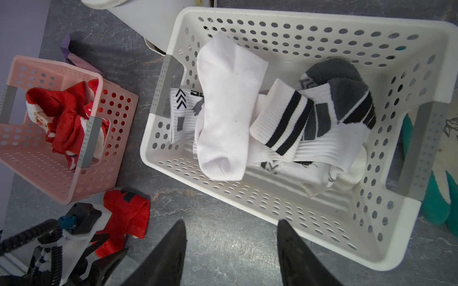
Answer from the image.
How far sideways must you move the gripper to be aligned with the white basket at 297,20? [centimetres] Answer: 7.2 cm right
In image space from the wrist cam, does the gripper go up or down toward the white basket at 297,20? Answer: up
From where this photo was taken, how far away is the white basket at 297,20? [centimetres] Answer: 17.5 cm
